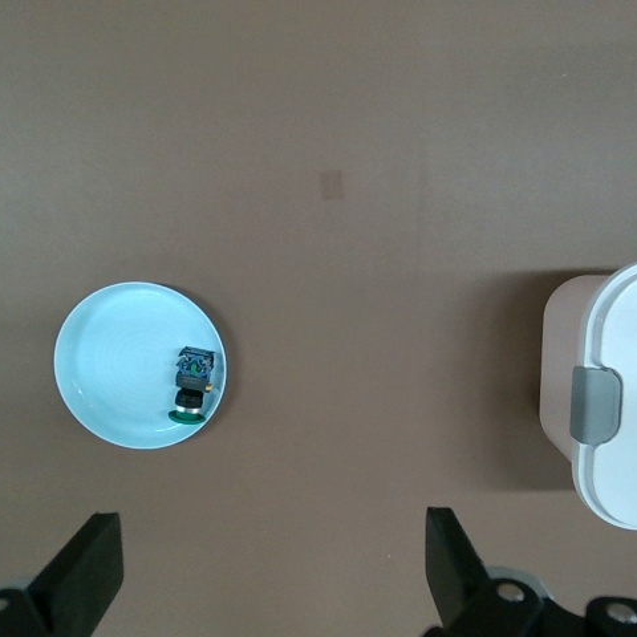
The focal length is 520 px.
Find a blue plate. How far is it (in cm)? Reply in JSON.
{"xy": [108, 360], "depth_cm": 56.7}
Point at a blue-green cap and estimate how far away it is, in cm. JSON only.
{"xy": [187, 417], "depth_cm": 55.0}
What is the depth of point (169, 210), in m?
0.544
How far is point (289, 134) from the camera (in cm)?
53.3
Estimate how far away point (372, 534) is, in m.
0.605
